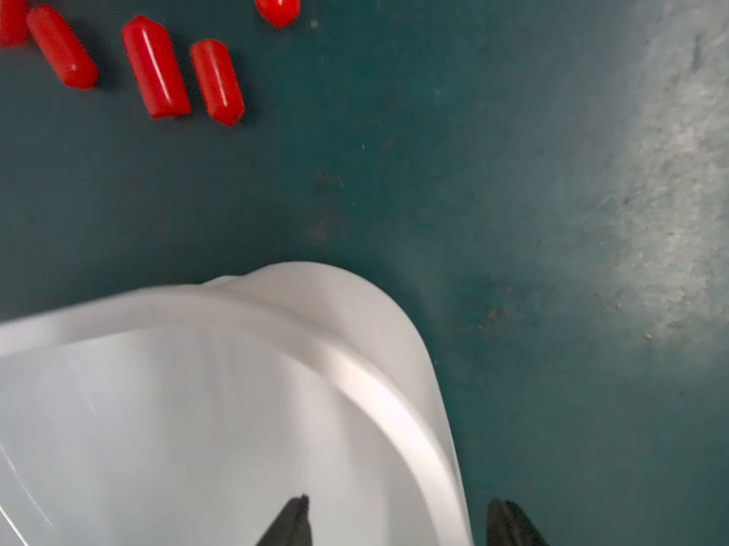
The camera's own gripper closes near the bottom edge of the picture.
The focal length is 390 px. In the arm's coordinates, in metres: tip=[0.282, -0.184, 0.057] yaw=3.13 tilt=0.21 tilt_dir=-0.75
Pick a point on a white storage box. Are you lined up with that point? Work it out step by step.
White storage box: pixel (84, 450)
Spot straight below the gripper: (426, 411)
Gap right in the picture ≈ -0.138 m
Gap up in the picture ≈ -0.026 m
Picture right, in the arm's axes = (cos(yaw), sin(yaw)) = (cos(3.13), sin(3.13)) = (-1.000, 0.012)
Picture up, in the arm's axes = (-sin(yaw), cos(yaw)) = (-0.012, -1.000)
Move = gap right * picture right + gap up * picture up = -0.138 * (-1.000, 0.012) + (-0.026) * (-0.012, -1.000) = (0.138, 0.024) m
Goal = tip + move = (0.282, -0.184) + (0.138, 0.024) = (0.420, -0.160) m
Length of the move = sqrt(0.138^2 + 0.024^2) = 0.140 m
Lined up (within 0.02 m)? 0.140 >= 0.02, so no
